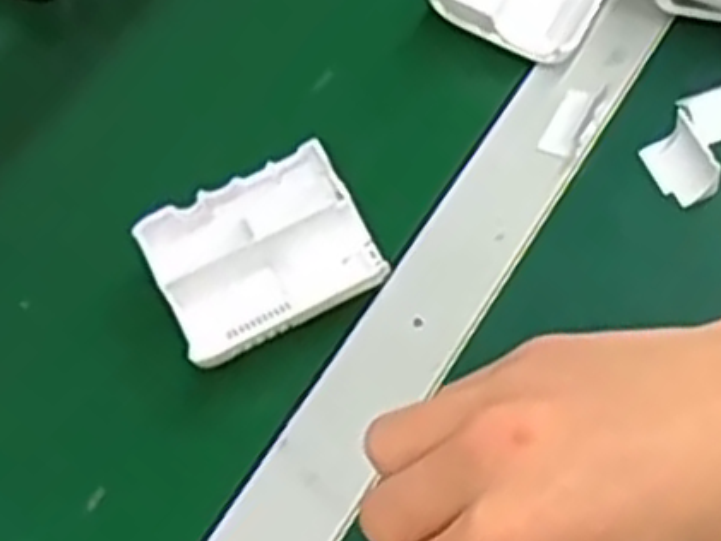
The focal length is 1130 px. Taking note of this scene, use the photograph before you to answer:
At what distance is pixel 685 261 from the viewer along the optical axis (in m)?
0.431

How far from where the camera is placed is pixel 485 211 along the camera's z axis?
1.461ft

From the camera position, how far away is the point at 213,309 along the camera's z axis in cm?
43.9

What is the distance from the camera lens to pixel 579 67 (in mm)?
474

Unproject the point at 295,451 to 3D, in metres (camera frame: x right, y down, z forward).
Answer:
(-0.023, 0.066, 0.416)

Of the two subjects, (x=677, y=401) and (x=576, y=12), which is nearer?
(x=677, y=401)

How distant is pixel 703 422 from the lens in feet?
0.886

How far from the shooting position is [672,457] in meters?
0.269

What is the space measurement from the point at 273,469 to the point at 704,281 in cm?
17.9

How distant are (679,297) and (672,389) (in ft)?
0.530

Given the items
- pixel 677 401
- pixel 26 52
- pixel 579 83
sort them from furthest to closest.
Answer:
pixel 26 52 > pixel 579 83 > pixel 677 401

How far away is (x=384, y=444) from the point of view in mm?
324

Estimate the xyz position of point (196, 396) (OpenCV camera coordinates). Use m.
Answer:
(-0.061, 0.048, 0.441)

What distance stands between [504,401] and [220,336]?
0.165 m

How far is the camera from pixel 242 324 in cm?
43.7

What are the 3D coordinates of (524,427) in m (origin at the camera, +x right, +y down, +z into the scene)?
(0.042, 0.040, 0.286)

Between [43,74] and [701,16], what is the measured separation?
0.307m

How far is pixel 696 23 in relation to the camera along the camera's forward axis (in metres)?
0.459

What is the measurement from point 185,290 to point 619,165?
17.6 cm

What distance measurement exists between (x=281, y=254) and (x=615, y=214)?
0.132 metres

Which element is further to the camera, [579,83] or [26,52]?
[26,52]

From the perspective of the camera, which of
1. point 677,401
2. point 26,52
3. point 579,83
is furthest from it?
point 26,52
